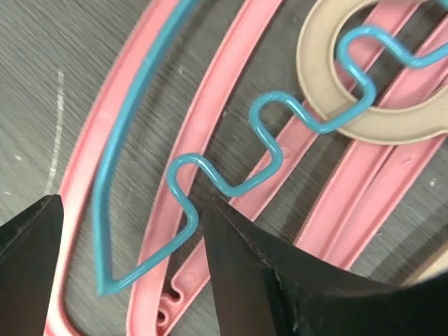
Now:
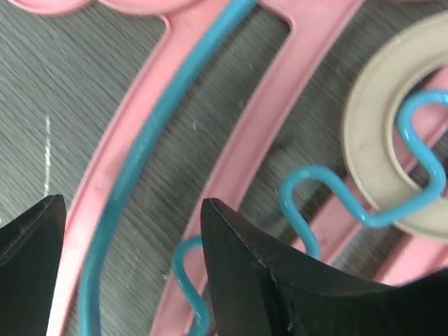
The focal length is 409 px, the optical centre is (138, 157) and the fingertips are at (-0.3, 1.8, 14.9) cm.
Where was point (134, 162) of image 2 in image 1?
[131, 100]
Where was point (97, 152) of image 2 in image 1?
[100, 95]
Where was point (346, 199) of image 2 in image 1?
[302, 114]
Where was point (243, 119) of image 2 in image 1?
[215, 58]
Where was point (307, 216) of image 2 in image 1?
[274, 138]
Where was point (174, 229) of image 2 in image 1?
[164, 156]
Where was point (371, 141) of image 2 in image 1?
[318, 68]
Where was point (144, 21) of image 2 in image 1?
out of view
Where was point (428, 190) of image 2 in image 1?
[362, 101]
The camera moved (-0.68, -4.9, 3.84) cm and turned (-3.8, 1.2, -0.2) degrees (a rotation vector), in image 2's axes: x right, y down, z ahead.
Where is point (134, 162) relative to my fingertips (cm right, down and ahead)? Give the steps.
Match in image 1: (131, 100)
Lens distortion: small
Corrected for the turn = (131, 100) rotated by (3.8, -1.2, 0.2) degrees = (123, 72)
Disparity in y = 72 - 162 = -90 px
Pixels from centre = 72 - 157 = -85 px
Depth = (focal length * move down - pixels from centre * move ahead) / disparity = (409 * (-4.9) - (-85) * 3.84) / (-90) = (-2004.1 - (-326.4)) / (-90) = -1677.7 / (-90) = 18.6 cm
Right of the camera = (x - centre x) * depth / focal length = (134 - 138) * 18.6 / 409 = -0.2 cm
Down from the camera = (y - centre y) * depth / focal length = (162 - 157) * 18.6 / 409 = 0.2 cm
Offset = (right, down, depth) - fingertips = (-0.2, 0.2, 18.6) - (-0.3, 1.8, 14.9) = (0.1, -1.6, 3.7) cm
Between the fingers? no
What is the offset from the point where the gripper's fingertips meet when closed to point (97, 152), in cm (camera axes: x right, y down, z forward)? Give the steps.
Match in image 1: (100, 95)
Lens distortion: small
Corrected for the turn = (100, 95) rotated by (3.8, -1.2, 0.2) degrees = (91, 67)
Disparity in y = 67 - 152 = -85 px
Pixels from centre = 67 - 157 = -90 px
Depth = (focal length * move down - pixels from centre * move ahead) / disparity = (409 * (-4.9) - (-90) * 3.84) / (-85) = (-2004.1 - (-345.6)) / (-85) = -1658.5 / (-85) = 19.5 cm
Right of the camera = (x - centre x) * depth / focal length = (97 - 138) * 19.5 / 409 = -2.0 cm
Down from the camera = (y - centre y) * depth / focal length = (152 - 157) * 19.5 / 409 = -0.2 cm
Offset = (right, down, depth) - fingertips = (-2.0, -0.2, 19.5) - (-0.3, 1.8, 14.9) = (-1.7, -2.0, 4.6) cm
Between the fingers? no
